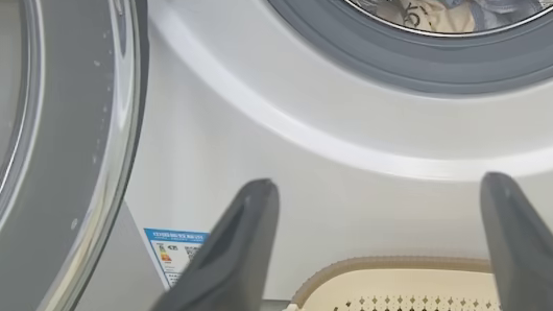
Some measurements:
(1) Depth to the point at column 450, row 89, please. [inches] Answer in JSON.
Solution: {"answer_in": 14.5}
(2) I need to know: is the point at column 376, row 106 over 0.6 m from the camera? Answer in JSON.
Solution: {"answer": false}
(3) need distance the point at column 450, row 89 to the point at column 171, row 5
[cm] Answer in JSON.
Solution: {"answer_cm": 20.9}
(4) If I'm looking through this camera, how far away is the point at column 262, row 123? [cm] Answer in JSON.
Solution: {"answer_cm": 40.5}
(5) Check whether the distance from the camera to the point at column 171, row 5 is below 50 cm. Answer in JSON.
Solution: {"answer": true}
